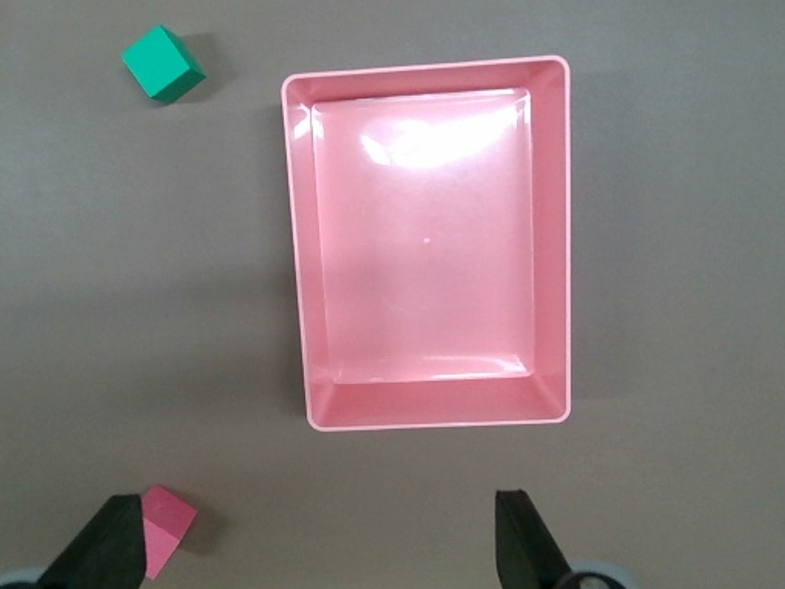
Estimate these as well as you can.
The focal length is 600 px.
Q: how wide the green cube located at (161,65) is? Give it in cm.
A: Something like 6cm.
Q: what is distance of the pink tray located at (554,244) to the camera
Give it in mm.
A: Depth: 545mm.
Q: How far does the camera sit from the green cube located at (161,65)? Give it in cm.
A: Around 56cm.
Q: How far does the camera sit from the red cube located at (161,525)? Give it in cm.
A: 64cm or so.
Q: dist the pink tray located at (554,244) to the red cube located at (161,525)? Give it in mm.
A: approx 500mm
